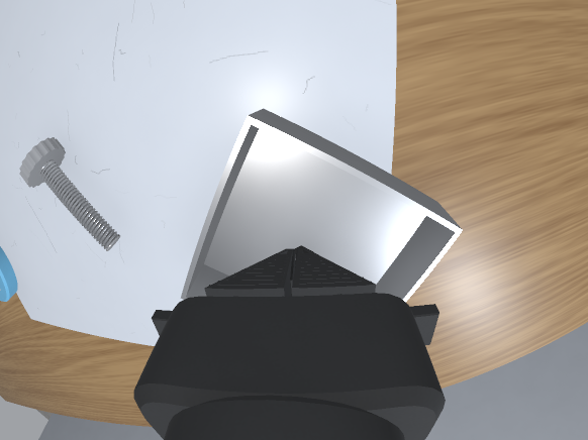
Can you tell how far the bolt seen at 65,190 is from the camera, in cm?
16.9cm.
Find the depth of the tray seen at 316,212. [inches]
7.3in.
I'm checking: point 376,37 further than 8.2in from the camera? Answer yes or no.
No.
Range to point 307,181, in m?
0.176m.
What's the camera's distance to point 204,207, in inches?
7.6in.
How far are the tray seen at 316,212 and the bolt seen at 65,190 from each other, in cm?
17.5cm.
